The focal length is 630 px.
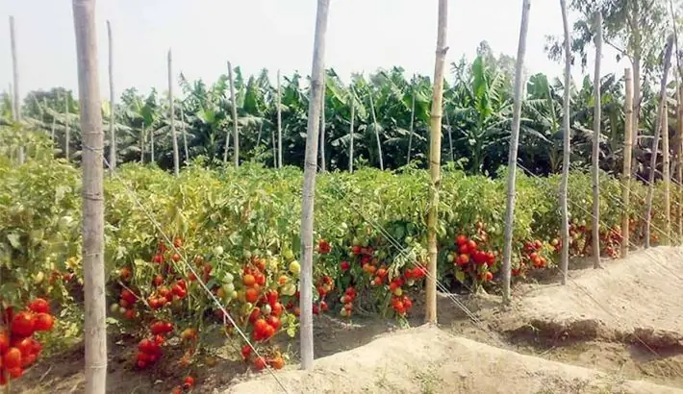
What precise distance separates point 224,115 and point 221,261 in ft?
52.1

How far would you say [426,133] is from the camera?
19.0m

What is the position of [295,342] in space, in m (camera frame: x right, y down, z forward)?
(-0.39, 1.24, 5.31)

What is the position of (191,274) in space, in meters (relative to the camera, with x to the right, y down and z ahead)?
(-1.00, 0.52, 4.18)

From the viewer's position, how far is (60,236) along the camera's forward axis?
308cm

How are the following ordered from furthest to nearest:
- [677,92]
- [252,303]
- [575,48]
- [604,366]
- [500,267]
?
[575,48] > [677,92] > [500,267] > [604,366] > [252,303]

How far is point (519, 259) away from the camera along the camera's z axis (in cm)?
716

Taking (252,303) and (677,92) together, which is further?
(677,92)

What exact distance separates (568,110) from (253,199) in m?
4.68

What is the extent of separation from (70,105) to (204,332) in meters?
19.1

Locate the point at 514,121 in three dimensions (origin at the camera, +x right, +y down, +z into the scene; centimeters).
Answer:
(170, -74, 616)

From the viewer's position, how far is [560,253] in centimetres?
849

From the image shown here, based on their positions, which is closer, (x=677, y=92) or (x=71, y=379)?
(x=71, y=379)

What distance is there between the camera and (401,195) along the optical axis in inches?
225

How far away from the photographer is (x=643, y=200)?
32.7ft

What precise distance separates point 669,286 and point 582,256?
139cm

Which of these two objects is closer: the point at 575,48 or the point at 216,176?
the point at 216,176

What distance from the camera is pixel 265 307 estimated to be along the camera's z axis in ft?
13.7

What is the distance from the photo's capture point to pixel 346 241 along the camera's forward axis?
235 inches

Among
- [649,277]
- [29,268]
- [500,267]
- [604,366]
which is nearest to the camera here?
[29,268]

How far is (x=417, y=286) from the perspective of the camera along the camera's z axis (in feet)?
21.0

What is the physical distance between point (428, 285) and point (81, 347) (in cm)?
286

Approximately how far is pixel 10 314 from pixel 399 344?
2.68m
